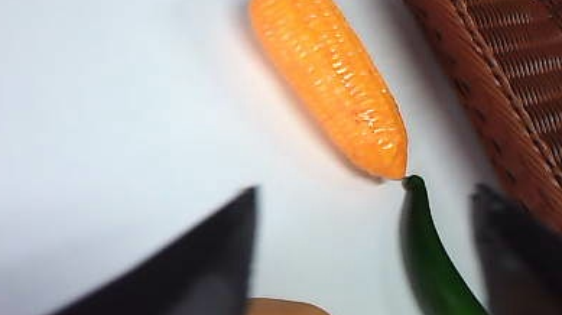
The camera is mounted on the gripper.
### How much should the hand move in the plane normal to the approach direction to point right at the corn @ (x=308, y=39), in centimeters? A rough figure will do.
left by 3 cm and down by 3 cm

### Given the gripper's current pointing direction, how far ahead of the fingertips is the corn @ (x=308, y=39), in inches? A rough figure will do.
9 in

